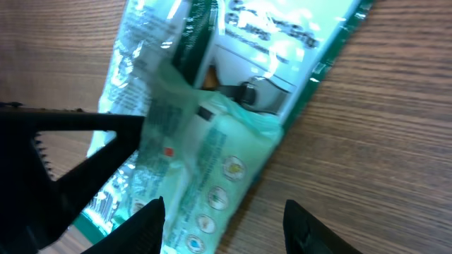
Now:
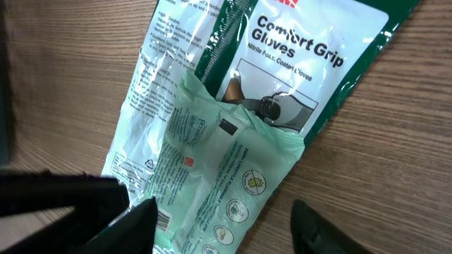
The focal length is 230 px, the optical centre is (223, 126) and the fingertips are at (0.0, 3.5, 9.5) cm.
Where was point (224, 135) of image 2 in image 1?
[203, 123]
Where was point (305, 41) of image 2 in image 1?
[279, 24]
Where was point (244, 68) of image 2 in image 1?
[220, 54]
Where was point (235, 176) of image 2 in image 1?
[214, 163]
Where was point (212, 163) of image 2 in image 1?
[191, 152]
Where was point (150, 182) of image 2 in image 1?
[132, 175]
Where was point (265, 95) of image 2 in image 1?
[242, 81]
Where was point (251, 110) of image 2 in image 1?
[229, 96]
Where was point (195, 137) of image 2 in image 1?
[173, 126]
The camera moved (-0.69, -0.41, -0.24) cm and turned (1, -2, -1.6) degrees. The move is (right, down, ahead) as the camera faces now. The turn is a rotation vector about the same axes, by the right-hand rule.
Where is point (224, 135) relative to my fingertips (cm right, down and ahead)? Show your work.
In image 1: (203, 123)
Lens distortion: small
Corrected for the turn = (203, 123) rotated by (-1, 2, 1.6) degrees = (211, 127)
Parallax in x = 211 − 224 = -13 px
Pixels from centre = 211 − 223 = -12 px
Depth = (focal length × move right − pixels from centre × move ahead) ÷ parallax = (230 × (-0.69) − (-12) × (-0.24)) ÷ (-13) = (-158.7 − 2.88) ÷ (-13) = -161.58 ÷ (-13) = 12.4 cm
Right of the camera = (x − centre x) × depth ÷ focal length = (224 − 223) × 12.4 ÷ 230 = 0.1 cm
Down from the camera = (y − centre y) × depth ÷ focal length = (135 − 126) × 12.4 ÷ 230 = 0.5 cm
From the fingertips = (right, down, depth) − fingertips = (0.1, 0.5, 12.4) − (0.0, 3.5, 9.5) = (0.1, -3.0, 2.9) cm
Is that point where the fingertips would close? no
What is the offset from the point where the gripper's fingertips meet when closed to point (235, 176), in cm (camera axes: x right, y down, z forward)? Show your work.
In image 1: (214, 163)
Lens distortion: small
Corrected for the turn = (214, 163) rotated by (-1, 2, 1.6) degrees = (221, 167)
Parallax in x = 221 − 235 = -14 px
Pixels from centre = 221 − 223 = -2 px
Depth = (focal length × move right − pixels from centre × move ahead) ÷ parallax = (230 × (-0.69) − (-2) × (-0.24)) ÷ (-14) = (-158.7 − 0.48) ÷ (-14) = -159.18 ÷ (-14) = 11.4 cm
Right of the camera = (x − centre x) × depth ÷ focal length = (235 − 223) × 11.4 ÷ 230 = 0.6 cm
Down from the camera = (y − centre y) × depth ÷ focal length = (176 − 126) × 11.4 ÷ 230 = 2.5 cm
From the fingertips = (right, down, depth) − fingertips = (0.6, 2.5, 11.4) − (0.0, 3.5, 9.5) = (0.6, -1.0, 1.9) cm
Is that point where the fingertips would close? no
